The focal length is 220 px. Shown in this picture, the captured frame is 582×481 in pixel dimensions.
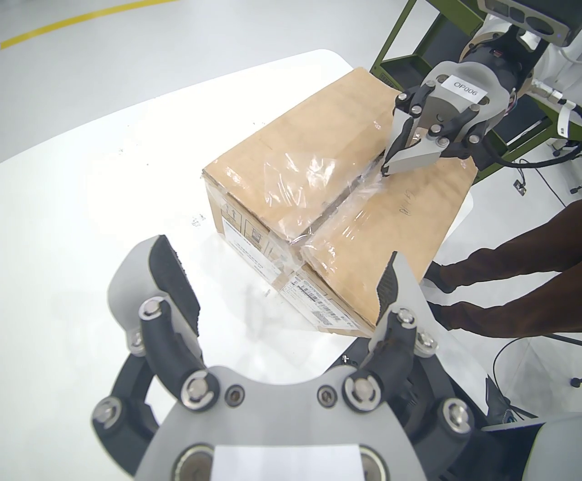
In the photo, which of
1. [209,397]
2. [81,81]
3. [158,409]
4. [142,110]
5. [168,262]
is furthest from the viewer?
[81,81]

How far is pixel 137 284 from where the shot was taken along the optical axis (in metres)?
0.084

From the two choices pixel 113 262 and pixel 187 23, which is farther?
pixel 187 23

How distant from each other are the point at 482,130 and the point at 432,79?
0.065 metres

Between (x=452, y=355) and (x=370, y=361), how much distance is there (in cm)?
83.3

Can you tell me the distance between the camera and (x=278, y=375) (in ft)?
1.023

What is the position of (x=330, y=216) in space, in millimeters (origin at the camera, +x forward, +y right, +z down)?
(219, 48, -26)

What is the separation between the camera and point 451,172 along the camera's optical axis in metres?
0.283

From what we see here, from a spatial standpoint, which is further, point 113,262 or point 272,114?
point 272,114

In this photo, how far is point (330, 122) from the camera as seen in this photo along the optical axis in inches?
10.56

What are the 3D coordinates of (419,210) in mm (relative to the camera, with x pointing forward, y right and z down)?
(249, 160, -37)

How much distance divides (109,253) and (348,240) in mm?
348

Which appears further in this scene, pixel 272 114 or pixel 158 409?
pixel 272 114

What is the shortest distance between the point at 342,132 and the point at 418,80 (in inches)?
43.63

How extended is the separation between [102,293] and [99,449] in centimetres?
19.9

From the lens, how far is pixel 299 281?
0.239 meters

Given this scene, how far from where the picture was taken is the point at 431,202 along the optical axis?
258mm

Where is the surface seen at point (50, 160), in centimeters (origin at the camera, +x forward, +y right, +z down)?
(34.8, -40.5, -14.3)

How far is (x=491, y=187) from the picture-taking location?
1.539 m

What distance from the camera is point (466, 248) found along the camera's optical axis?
50.06 inches

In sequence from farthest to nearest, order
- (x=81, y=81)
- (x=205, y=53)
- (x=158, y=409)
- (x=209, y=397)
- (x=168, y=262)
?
(x=205, y=53)
(x=81, y=81)
(x=158, y=409)
(x=168, y=262)
(x=209, y=397)

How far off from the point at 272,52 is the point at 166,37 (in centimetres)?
79.6

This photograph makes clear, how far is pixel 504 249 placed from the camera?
77.7cm
